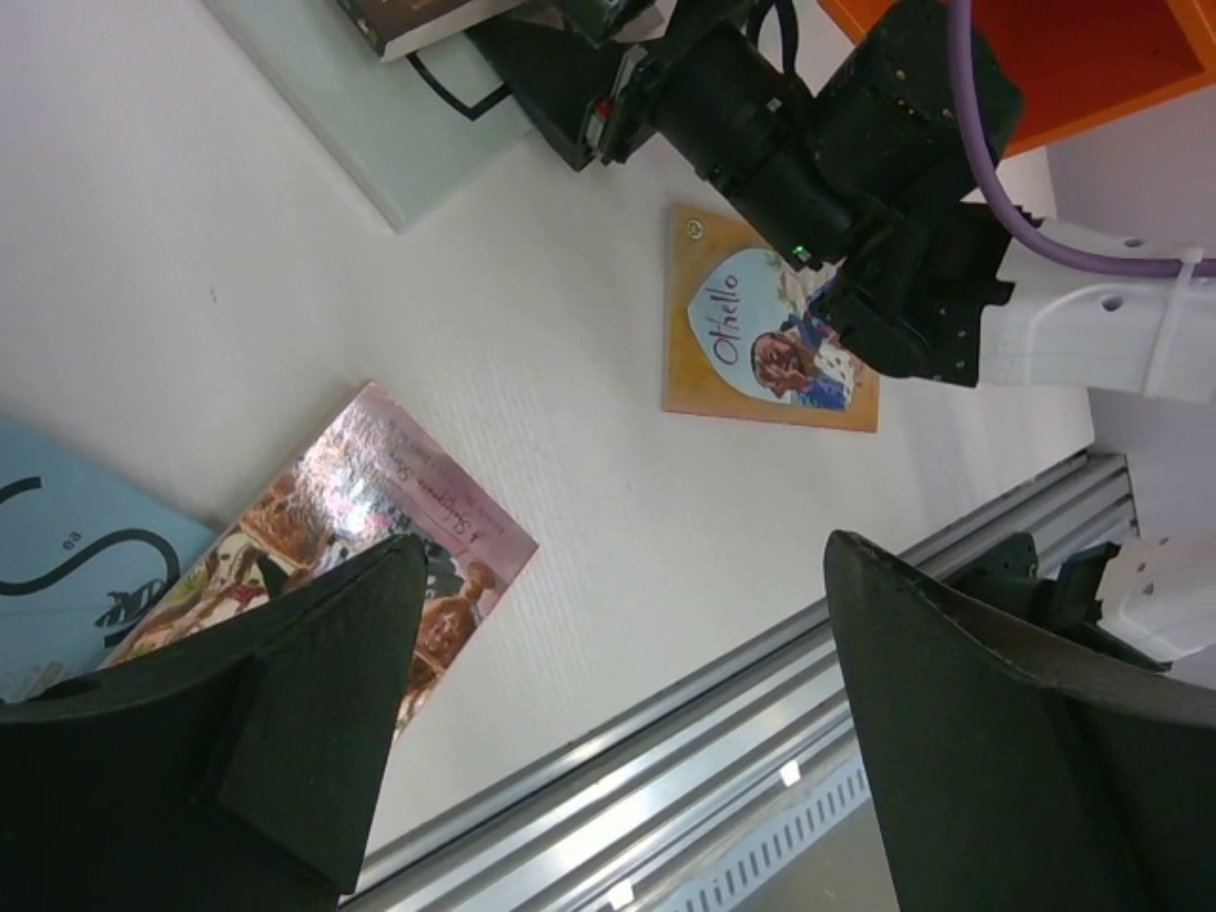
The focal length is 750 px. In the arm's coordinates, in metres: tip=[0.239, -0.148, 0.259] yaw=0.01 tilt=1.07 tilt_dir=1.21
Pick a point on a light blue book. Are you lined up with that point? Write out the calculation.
Light blue book: pixel (95, 551)
Spot straight below the gripper: (349, 534)
Offset right in the image ≈ -0.101 m
Offset up in the image ≈ -0.007 m
Image right, in the arm's axes = (cos(yaw), sin(yaw)) = (cos(0.01), sin(0.01)) = (1.000, 0.010)
Image up, in the arm's axes = (-sin(yaw), cos(yaw)) = (-0.010, 1.000)
Move = offset right × image right + offset up × image up = -0.101 × (1.000, 0.010) + (-0.007) × (-0.010, 1.000) = (-0.101, -0.008) m
Target = tip + move = (0.239, -0.148) + (-0.101, -0.008) = (0.138, -0.156) m
Length of the move = √((-0.101)² + (-0.008)²) = 0.101 m
Lined up (within 0.02 m)? 0.101 ≥ 0.02, so no
